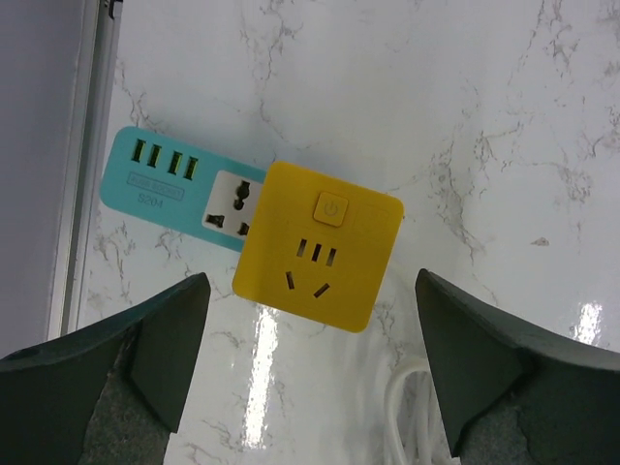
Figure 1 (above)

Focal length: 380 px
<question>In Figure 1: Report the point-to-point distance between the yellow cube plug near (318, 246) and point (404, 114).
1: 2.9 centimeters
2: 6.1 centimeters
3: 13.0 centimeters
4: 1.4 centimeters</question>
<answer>3</answer>
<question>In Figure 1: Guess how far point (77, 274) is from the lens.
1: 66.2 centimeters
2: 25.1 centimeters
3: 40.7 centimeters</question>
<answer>2</answer>
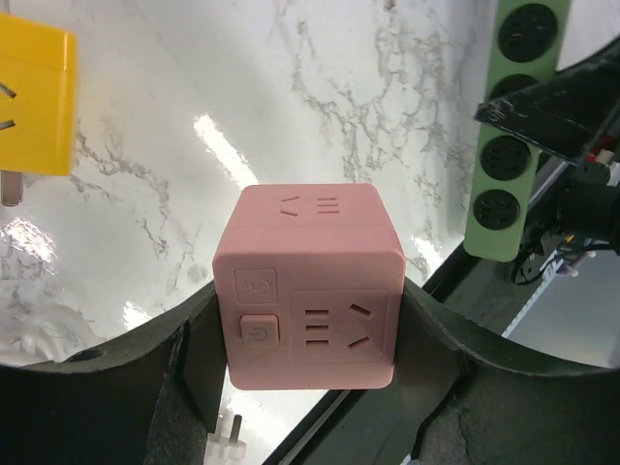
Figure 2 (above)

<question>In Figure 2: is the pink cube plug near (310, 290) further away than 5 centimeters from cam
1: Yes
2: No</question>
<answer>1</answer>
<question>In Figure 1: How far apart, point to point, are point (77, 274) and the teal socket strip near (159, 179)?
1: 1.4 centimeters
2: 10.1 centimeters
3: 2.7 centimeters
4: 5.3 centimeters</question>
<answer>2</answer>
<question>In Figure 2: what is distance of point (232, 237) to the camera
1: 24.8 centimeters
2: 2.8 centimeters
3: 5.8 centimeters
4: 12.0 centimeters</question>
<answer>4</answer>
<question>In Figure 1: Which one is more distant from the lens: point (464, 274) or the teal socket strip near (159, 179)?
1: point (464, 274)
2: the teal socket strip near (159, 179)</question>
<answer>1</answer>
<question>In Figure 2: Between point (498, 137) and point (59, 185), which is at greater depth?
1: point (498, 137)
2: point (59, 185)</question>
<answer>1</answer>
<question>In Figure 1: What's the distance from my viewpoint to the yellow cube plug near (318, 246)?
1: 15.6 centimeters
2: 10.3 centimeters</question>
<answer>1</answer>
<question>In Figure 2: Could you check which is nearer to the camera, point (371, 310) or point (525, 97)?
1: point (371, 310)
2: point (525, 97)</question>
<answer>1</answer>
